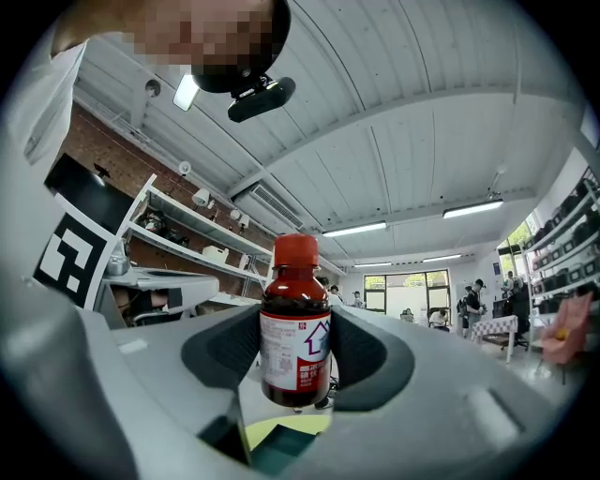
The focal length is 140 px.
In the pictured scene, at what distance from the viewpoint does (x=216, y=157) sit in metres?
1.805

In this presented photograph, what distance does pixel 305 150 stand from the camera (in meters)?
1.407

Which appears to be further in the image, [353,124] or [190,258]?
[190,258]

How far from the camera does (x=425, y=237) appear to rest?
108.05 inches

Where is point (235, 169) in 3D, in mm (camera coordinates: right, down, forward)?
(-966, -1064, 2017)

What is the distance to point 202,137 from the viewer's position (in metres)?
1.499

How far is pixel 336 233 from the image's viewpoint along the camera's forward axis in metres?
2.607

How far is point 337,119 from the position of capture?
1.198 m

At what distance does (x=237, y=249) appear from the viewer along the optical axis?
7.773 ft

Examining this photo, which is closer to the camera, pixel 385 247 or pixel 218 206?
pixel 218 206

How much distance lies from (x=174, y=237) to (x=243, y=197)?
1.248 meters

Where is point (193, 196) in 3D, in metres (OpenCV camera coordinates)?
(-1.248, -0.487, 1.462)

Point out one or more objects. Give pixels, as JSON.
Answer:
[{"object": "red-and-white label", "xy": [295, 328]}]

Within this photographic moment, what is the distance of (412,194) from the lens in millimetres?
1853

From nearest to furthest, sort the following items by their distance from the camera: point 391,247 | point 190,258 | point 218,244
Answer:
point 190,258 < point 218,244 < point 391,247

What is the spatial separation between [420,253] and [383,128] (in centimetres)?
355.6

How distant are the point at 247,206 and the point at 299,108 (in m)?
1.684

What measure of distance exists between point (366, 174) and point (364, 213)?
0.921 metres
